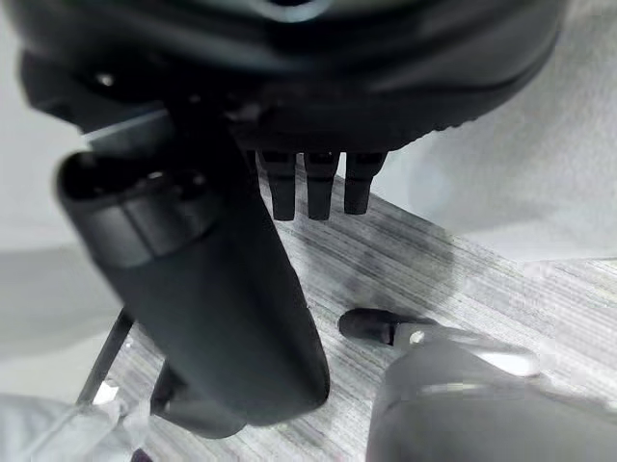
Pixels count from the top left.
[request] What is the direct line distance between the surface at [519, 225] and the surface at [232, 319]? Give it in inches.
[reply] 12.3 in
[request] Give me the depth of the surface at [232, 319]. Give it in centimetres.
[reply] 5.6 cm
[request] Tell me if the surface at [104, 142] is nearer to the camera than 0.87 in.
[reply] No
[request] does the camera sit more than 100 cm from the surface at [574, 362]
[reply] No
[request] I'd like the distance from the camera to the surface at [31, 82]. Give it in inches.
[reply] 1.8 in
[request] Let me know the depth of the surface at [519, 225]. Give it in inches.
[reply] 11.0 in
